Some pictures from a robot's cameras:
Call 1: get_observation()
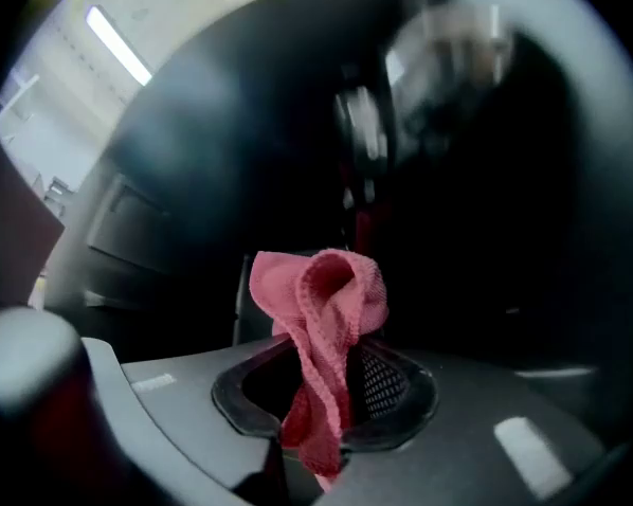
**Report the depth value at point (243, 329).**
Point (243, 329) is at a depth of 29.3 cm.

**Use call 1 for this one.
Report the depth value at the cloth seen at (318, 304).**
The cloth seen at (318, 304) has a depth from the camera of 9.1 cm.

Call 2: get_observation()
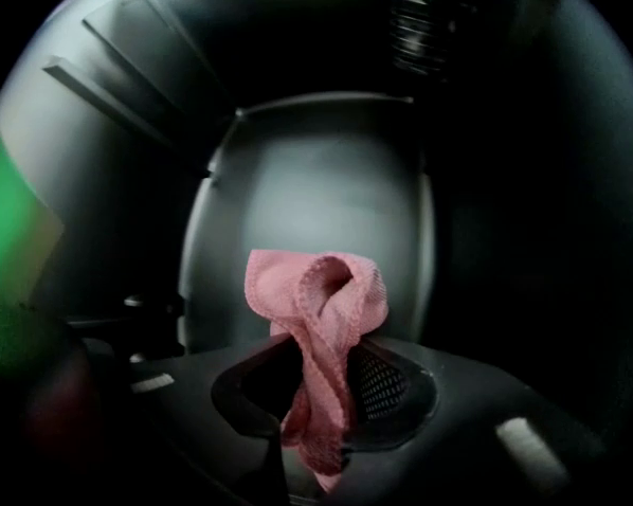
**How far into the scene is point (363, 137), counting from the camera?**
From the viewpoint of this photo, point (363, 137) is 16.7 cm away.

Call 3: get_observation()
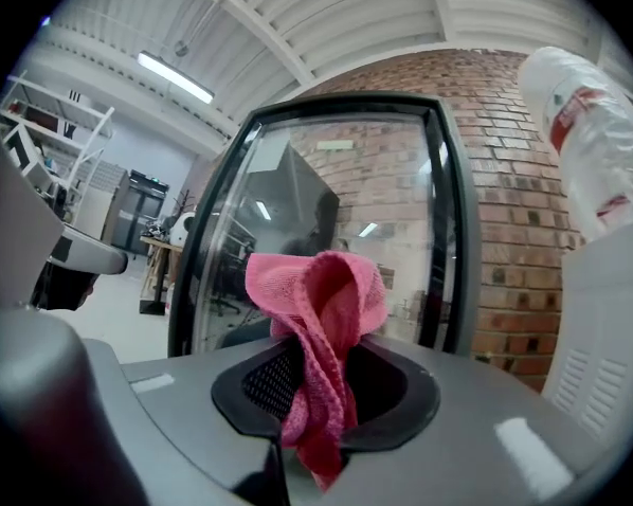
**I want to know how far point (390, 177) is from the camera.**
The range from the camera to point (390, 177) is 18.4 cm.

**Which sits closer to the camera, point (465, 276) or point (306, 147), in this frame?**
Comparing point (465, 276) with point (306, 147), the nearer to the camera is point (465, 276).

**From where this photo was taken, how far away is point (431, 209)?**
The camera depth at point (431, 209) is 15.5 cm.

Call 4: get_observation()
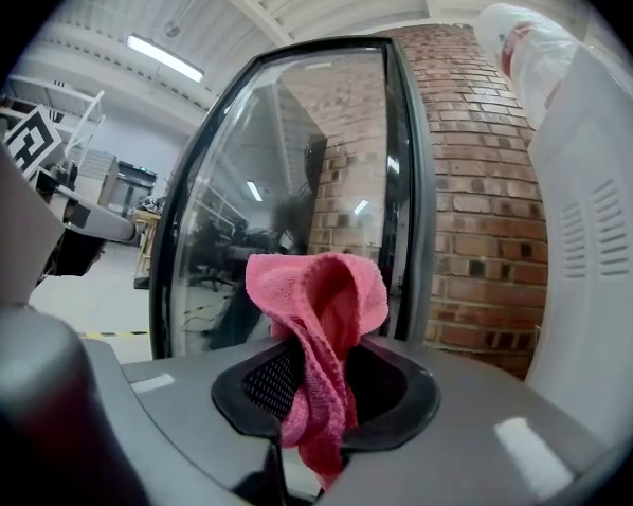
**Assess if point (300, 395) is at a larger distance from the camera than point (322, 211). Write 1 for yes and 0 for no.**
0

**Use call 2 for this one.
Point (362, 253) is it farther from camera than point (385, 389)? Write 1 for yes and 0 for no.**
1

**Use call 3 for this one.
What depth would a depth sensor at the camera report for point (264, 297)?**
Along the camera's viewing axis, point (264, 297) is 10.7 cm out.

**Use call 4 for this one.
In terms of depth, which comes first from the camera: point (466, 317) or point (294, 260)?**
In the depth comparison of point (466, 317) and point (294, 260), the closer one is point (294, 260).

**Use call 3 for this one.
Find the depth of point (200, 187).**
Point (200, 187) lies at roughly 233.3 cm from the camera.

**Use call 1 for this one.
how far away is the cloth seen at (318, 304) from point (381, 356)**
The distance from point (381, 356) to the cloth seen at (318, 304) is 4.4 cm.

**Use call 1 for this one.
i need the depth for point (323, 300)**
Measured from the camera, point (323, 300) is 9.4 cm away.

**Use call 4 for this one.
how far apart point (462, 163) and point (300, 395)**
From point (462, 163) to point (300, 395) it is 63.7 cm.

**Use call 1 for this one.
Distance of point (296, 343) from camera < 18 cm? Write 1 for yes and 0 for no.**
1

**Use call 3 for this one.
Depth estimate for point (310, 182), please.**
Measured from the camera, point (310, 182) is 22.1 cm away.

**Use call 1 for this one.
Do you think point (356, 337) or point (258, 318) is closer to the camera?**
Comparing point (356, 337) with point (258, 318), the nearer to the camera is point (356, 337).

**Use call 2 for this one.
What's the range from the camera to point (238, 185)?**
Point (238, 185) is at a depth of 19.2 cm.

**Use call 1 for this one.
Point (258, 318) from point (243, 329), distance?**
A straight line from point (258, 318) to point (243, 329) would be 4.3 cm long.

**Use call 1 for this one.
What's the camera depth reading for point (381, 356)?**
As far as I can tell, point (381, 356) is 6.2 cm from the camera.

